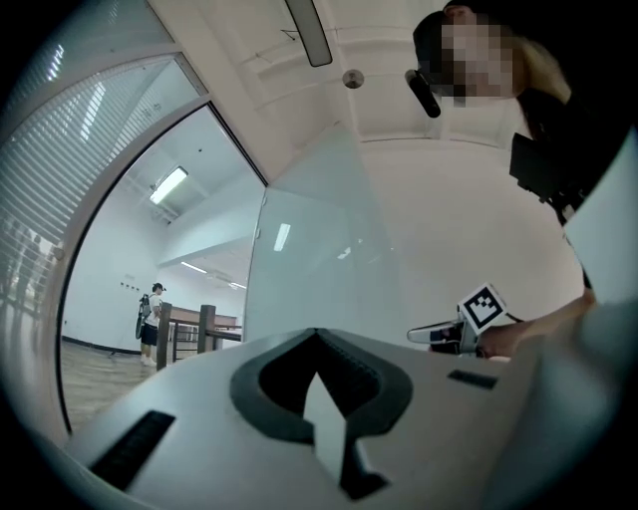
direct distance the surface at (191, 206)–the door panel at (309, 260): 3.7 m
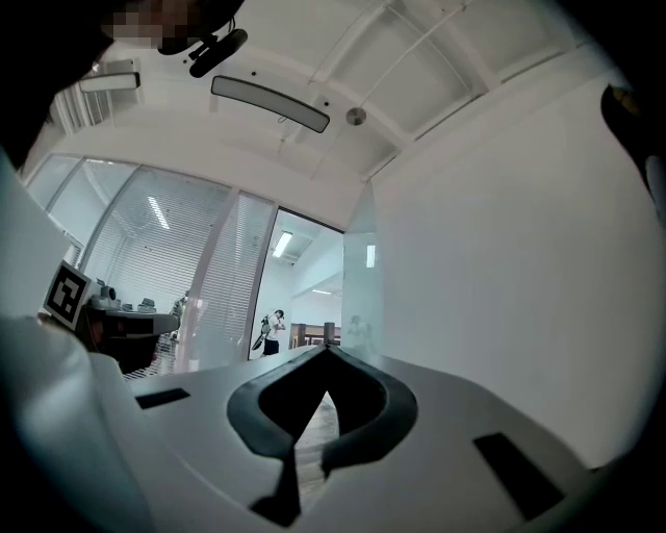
direct distance the surface at (339, 149)–the surface at (311, 123): 1.2 m
